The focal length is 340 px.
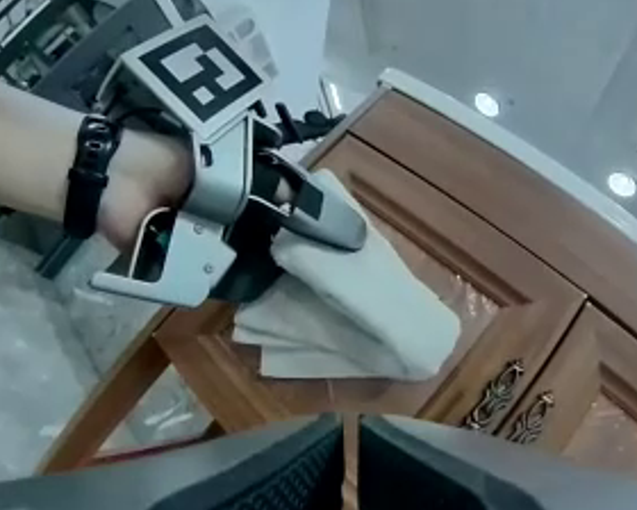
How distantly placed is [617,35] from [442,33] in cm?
350.2

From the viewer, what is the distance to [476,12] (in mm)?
5213

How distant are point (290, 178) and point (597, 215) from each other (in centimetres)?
27.8

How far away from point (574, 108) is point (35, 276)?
7828mm

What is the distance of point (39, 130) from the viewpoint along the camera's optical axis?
0.521 ft

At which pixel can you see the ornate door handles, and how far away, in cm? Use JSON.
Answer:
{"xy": [497, 395], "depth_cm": 23.3}

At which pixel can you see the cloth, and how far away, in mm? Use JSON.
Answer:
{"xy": [360, 313], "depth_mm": 241}

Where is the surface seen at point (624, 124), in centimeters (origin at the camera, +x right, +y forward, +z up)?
(550.6, 458.2, 237.1)

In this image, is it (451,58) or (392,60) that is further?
(392,60)

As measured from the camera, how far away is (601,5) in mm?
3434

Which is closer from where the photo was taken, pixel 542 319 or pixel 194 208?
pixel 194 208

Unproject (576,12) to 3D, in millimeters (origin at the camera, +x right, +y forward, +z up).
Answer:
(4034, 3843, 3877)

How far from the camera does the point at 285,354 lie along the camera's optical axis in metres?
0.285

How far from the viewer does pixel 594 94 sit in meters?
4.716

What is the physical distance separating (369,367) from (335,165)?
195 mm

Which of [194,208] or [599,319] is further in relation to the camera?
[599,319]

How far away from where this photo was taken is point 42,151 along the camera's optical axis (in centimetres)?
15.8

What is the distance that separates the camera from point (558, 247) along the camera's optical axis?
0.259 m

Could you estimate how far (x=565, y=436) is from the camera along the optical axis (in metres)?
0.211
